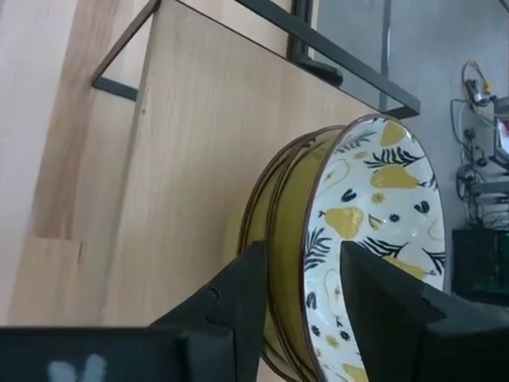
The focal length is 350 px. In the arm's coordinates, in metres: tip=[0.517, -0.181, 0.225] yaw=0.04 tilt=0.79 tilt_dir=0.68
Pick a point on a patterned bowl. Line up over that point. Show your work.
Patterned bowl: at (373, 202)
Going straight down, the gripper lands at: (184, 239)
Error right in the image: about 0.069 m
Error up in the image: about 0.019 m
Image right, in the arm's axes = (cos(yaw), sin(yaw)) = (cos(0.04), sin(0.04)) = (0.999, 0.040)
Image up, in the arm's axes = (-sin(yaw), cos(yaw)) = (-0.040, 0.999)
Move = error right * image right + error up * image up = 0.069 * (0.999, 0.040) + 0.019 * (-0.040, 0.999) = (0.068, 0.022) m
Target = tip + move = (0.517, -0.181) + (0.068, 0.022) = (0.585, -0.159) m
Distance to move = sqrt(0.068^2 + 0.022^2) = 0.071 m
Already lined up (within 0.02 m)? 0.071 >= 0.02, so no
